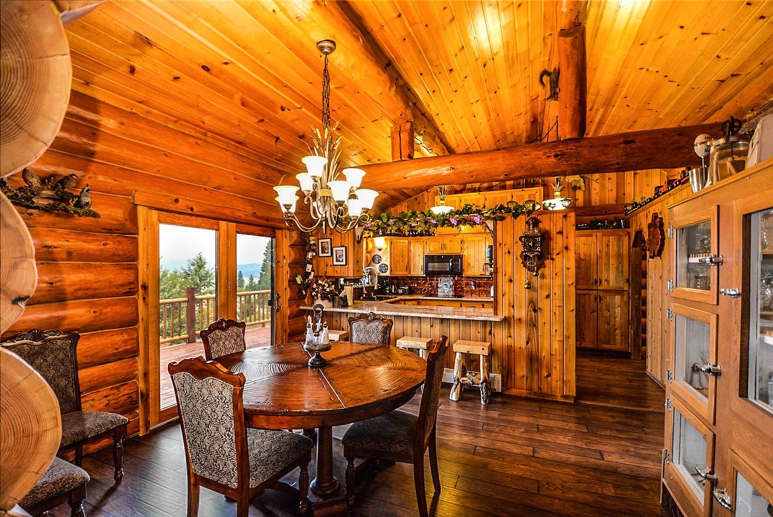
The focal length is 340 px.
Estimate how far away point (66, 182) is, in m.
2.56
